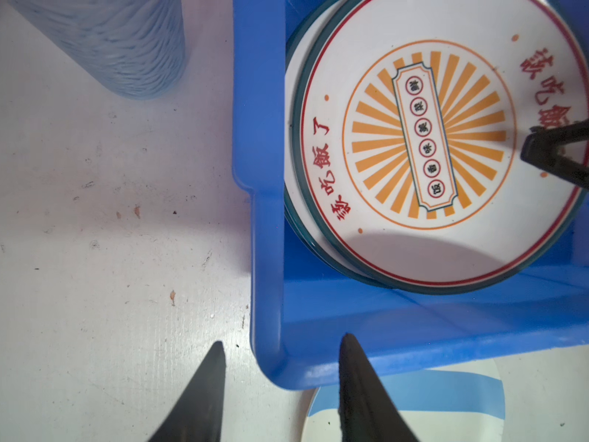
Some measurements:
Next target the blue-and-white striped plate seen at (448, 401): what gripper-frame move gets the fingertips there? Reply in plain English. Measured from the fingertips in the gripper frame, the blue-and-white striped plate lies 169 millimetres right, 155 millimetres down and 69 millimetres forward.
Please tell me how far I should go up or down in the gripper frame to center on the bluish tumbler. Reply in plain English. In the gripper's own frame, the bluish tumbler's up/down displacement from the approach line is 105 millimetres up.
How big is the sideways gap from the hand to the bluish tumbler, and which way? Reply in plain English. The lateral offset of the bluish tumbler from the gripper fingertips is 61 millimetres left.
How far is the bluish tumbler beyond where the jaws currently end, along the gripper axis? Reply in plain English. The bluish tumbler lies ahead of the gripper tips, along the gripper axis, by 68 millimetres.
